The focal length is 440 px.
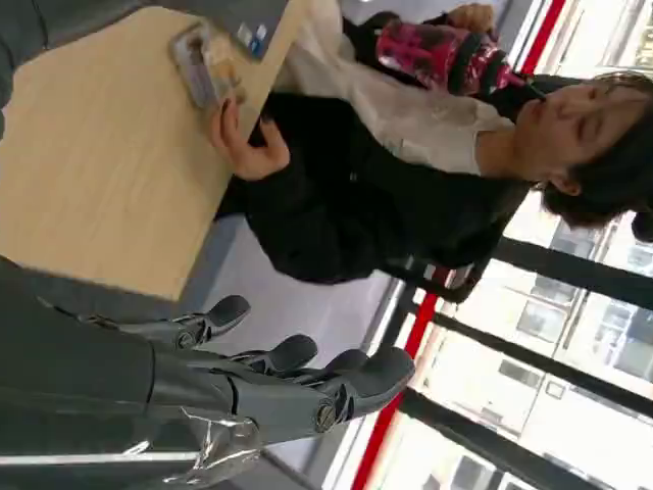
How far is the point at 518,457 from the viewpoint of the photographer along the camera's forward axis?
2811 mm

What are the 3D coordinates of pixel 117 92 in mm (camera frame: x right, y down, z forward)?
(-235, -172, 479)

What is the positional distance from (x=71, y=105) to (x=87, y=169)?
2.78 inches

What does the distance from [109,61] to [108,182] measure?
133 mm

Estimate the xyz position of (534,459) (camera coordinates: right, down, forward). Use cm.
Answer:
(126.4, 131.6, 276.9)

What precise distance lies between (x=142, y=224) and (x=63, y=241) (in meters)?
0.102

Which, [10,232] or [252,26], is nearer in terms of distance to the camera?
[10,232]

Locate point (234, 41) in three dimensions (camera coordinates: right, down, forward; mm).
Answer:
(-125, -275, 588)

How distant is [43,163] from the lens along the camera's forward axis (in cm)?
43.7

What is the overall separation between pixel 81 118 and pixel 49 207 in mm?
102

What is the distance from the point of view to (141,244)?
1.860 ft

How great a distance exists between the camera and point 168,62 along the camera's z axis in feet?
1.707

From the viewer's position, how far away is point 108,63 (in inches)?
18.12

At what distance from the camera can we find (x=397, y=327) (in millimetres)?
3437

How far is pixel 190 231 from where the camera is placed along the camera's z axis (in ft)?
2.067

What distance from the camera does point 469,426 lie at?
2990mm

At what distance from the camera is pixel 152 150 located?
53.9cm

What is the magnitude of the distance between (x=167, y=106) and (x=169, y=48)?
2.66 inches

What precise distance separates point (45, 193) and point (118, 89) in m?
0.141
